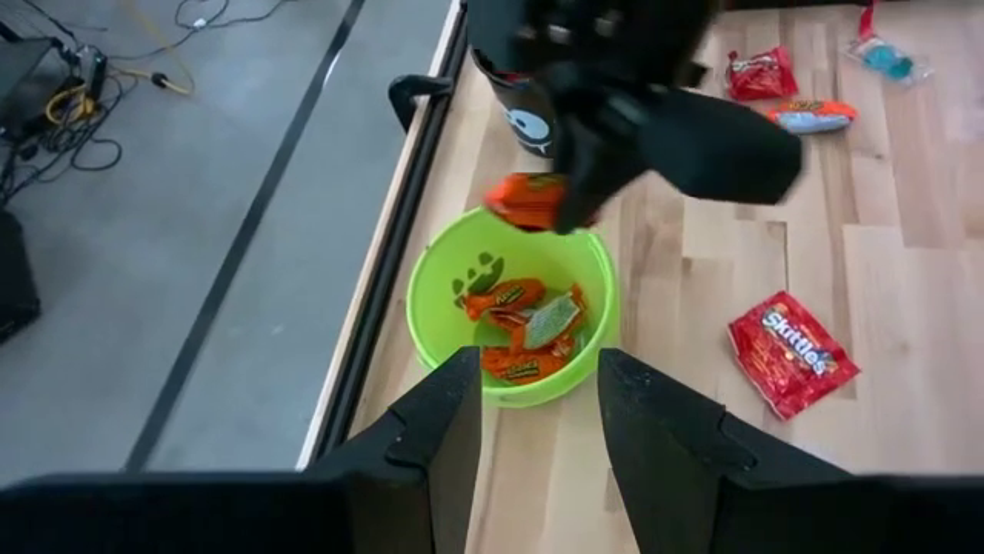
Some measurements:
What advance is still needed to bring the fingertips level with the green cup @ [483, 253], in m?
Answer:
About 0.305 m.
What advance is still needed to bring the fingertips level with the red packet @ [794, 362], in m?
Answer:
About 0.245 m.
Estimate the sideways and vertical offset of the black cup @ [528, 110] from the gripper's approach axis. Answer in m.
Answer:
The alignment correction needed for the black cup @ [528, 110] in the gripper's frame is 0.018 m to the right and 0.047 m up.
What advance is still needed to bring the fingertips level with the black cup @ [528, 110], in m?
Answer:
About 0.393 m.
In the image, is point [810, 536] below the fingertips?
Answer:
Yes.
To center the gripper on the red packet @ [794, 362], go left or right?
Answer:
The answer is right.
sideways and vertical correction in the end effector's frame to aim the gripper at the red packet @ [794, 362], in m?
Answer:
Move 0.221 m to the right and 0.135 m down.
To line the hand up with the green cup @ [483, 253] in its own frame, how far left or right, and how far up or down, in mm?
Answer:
In the end effector's frame, pointing the fingers straight at the green cup @ [483, 253] calls for a shift of 22 mm to the left and 65 mm down.
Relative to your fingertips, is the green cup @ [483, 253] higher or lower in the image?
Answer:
The green cup @ [483, 253] is higher in the image.
